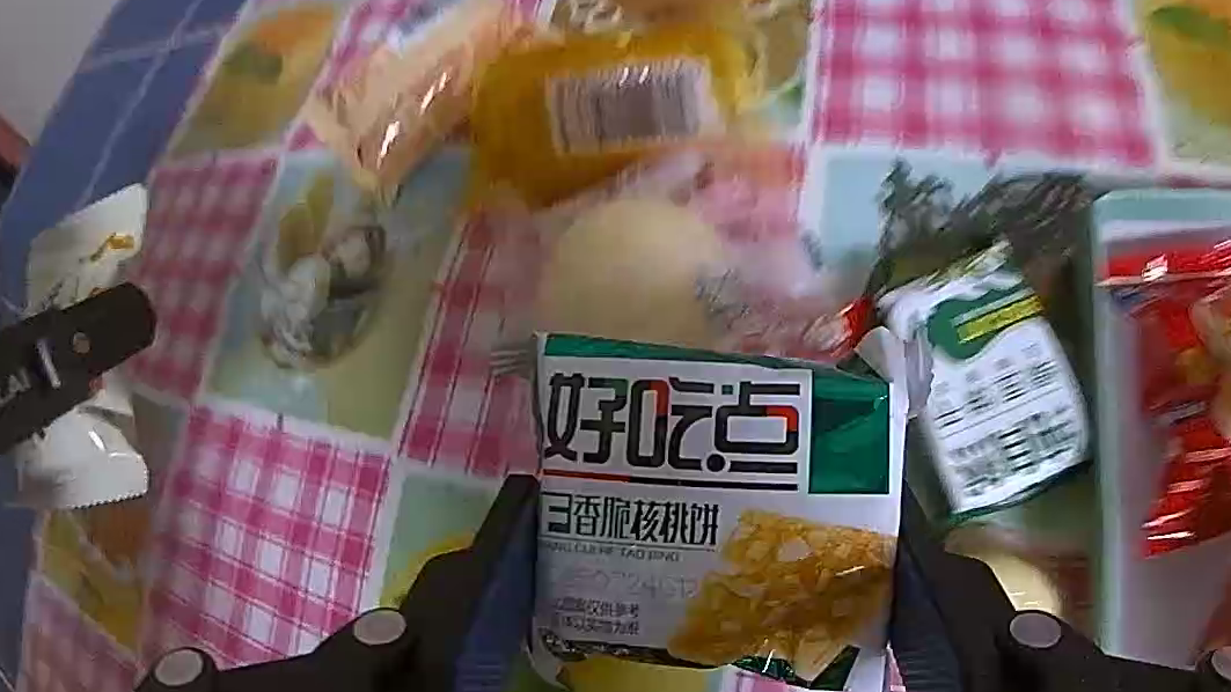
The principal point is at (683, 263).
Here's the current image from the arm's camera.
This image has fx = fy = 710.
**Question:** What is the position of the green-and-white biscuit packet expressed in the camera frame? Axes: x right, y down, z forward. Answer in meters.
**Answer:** (0.003, 0.030, 0.103)

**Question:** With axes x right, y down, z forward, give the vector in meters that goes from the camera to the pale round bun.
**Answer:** (-0.016, -0.011, 0.182)

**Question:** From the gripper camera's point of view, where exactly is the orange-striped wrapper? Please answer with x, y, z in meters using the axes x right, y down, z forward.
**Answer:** (-0.109, -0.080, 0.244)

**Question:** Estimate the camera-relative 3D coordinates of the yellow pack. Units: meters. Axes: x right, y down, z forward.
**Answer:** (-0.024, -0.058, 0.204)

